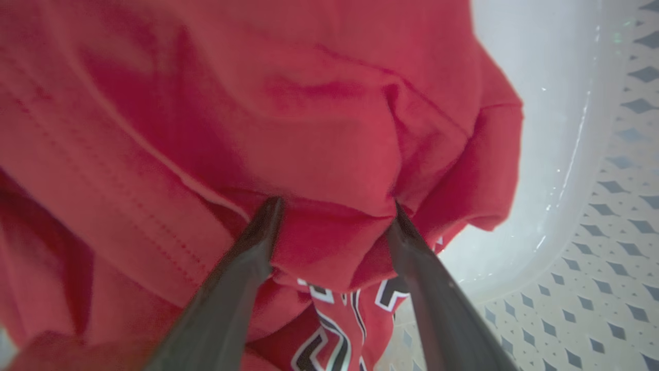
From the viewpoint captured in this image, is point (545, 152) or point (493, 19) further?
point (545, 152)

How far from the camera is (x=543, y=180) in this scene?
133 mm

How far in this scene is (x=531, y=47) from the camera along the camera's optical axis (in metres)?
0.11

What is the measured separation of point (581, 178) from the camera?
0.12 m

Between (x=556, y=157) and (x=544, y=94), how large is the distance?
3.4 centimetres

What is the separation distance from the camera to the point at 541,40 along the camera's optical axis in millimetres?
110

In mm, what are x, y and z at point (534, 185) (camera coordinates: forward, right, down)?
(135, 113, -6)

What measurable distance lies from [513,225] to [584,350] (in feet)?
0.22

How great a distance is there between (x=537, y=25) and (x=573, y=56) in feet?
0.07

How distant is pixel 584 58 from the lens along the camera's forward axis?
4.14 inches

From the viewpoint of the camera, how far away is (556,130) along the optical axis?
0.12 m

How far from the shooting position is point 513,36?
111 mm

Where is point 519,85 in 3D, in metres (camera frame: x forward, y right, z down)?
(0.119, 0.092, -0.055)

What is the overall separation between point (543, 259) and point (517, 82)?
0.10 meters

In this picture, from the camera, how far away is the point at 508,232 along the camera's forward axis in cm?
14.8

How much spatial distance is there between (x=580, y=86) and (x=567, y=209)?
62 millimetres

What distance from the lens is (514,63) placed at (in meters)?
0.12

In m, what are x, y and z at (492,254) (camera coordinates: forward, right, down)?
(0.151, 0.099, 0.035)
